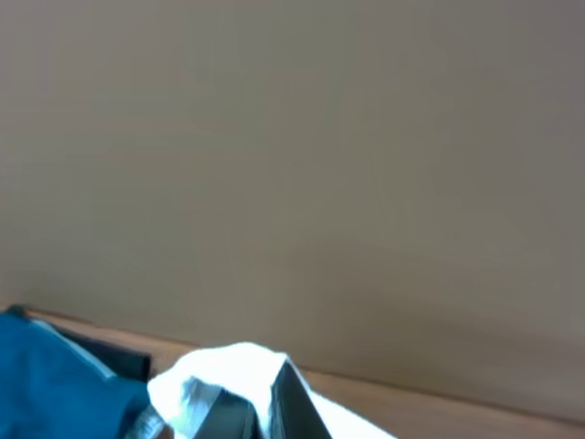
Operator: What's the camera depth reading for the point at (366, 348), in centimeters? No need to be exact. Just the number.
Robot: 61
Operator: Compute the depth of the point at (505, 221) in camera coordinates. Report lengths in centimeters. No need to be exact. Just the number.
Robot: 45
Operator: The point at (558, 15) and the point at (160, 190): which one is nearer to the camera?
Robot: point at (558, 15)
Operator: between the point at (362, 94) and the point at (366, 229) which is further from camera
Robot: point at (366, 229)
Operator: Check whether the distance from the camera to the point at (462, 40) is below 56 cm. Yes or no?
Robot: Yes.
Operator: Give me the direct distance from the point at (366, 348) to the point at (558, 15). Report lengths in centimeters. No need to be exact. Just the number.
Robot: 44
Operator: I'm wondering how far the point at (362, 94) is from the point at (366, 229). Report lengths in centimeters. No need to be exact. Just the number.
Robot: 15
